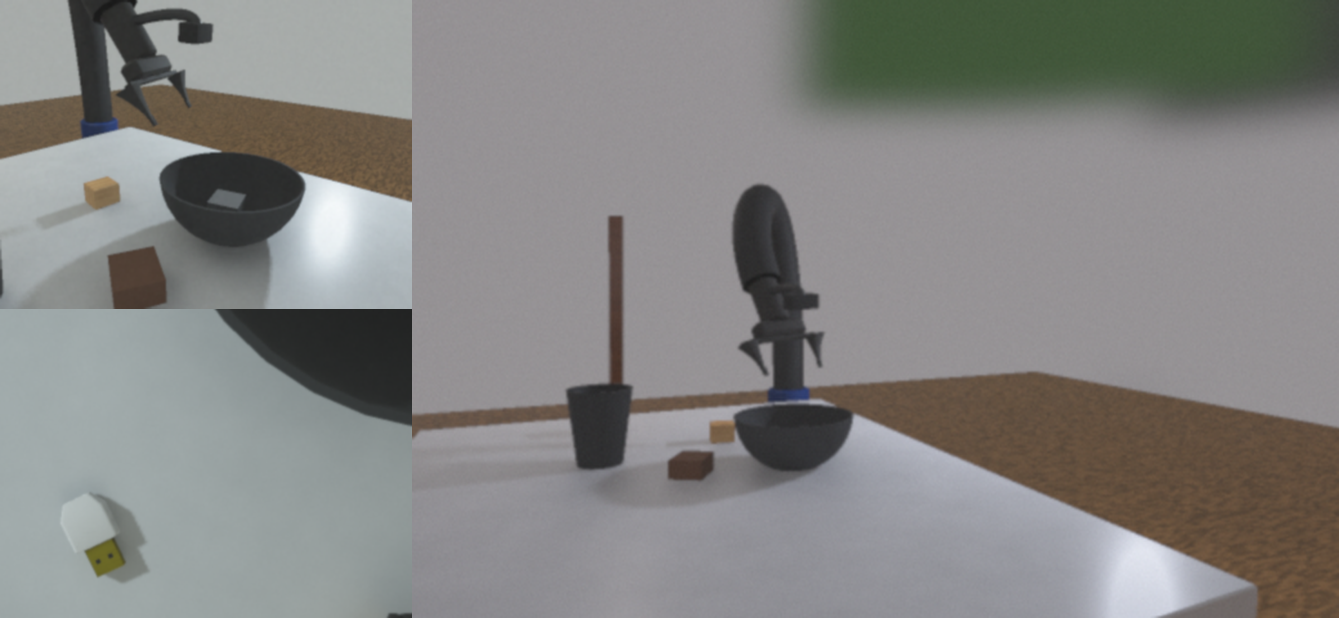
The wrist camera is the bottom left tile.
Work out how far the spot at [343, 564] is from the camera's viewpoint. I need it in cm. Round it. Number only.

21

What's the depth to the spot at [312, 389]? I need it in cm. Round it. Number only.

14

the camera and the plug near [92, 532] more than 10 cm apart? Reply YES or NO.

YES

What's the z-distance of the spot at [23, 589] from the camera? I need it in cm. Round it. Number only.

22

Let me know whether the spot at [246, 392] is farther from the camera than 11 cm. Reply YES or NO.

YES

